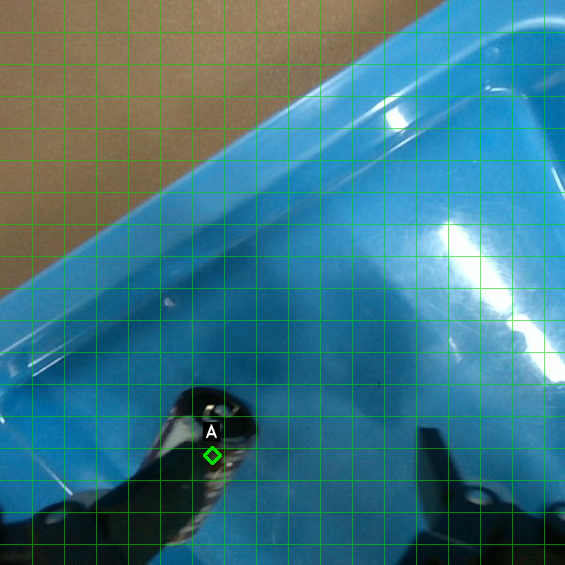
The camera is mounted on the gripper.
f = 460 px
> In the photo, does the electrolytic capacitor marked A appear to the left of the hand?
yes
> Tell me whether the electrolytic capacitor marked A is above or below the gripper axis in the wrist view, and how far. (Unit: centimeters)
Offset is 0.8 cm up.
